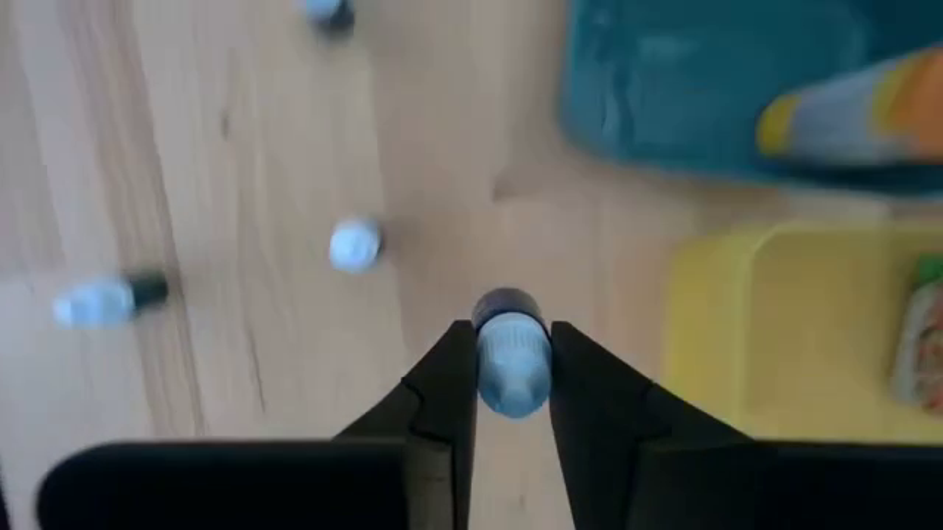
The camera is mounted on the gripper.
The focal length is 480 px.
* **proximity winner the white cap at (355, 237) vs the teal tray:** white cap
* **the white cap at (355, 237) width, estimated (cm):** 2
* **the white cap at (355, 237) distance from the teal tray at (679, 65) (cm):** 16
